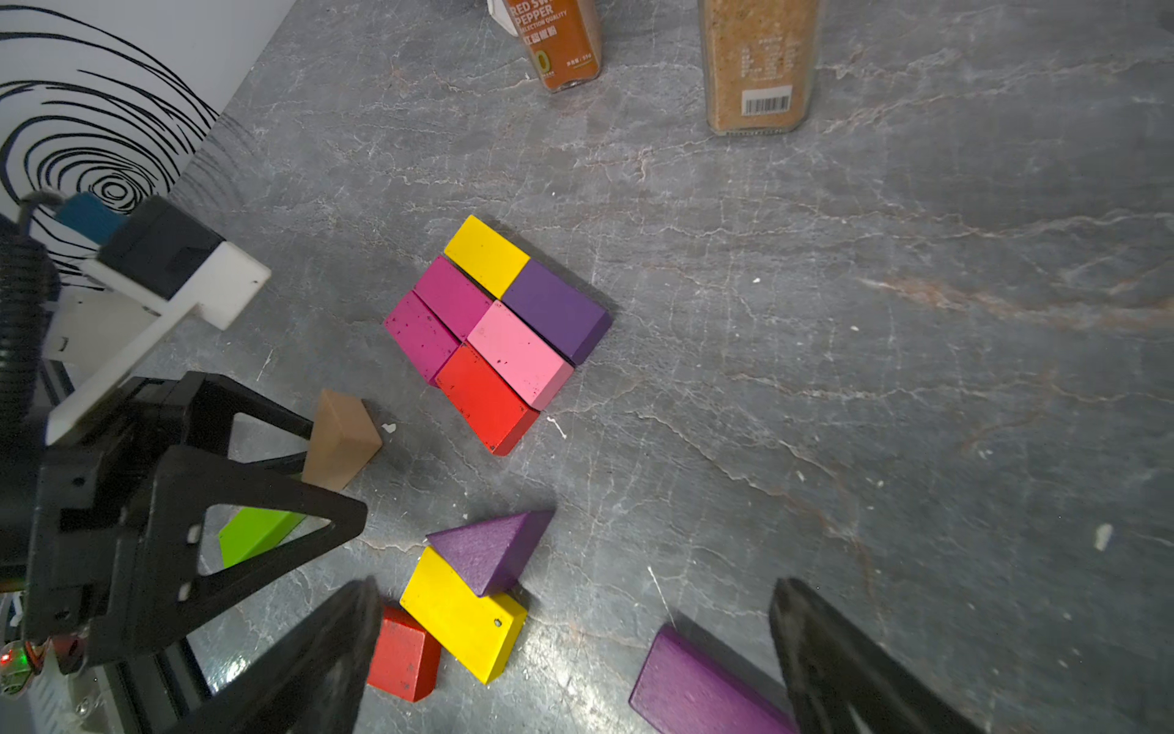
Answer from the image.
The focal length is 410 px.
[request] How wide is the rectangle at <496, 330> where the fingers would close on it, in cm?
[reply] 2.9cm
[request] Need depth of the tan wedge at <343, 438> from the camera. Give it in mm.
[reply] 237mm
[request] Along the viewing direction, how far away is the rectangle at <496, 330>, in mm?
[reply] 235mm
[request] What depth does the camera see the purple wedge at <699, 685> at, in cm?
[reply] 15.5cm
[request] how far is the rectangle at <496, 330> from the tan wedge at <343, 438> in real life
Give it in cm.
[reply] 10.6cm
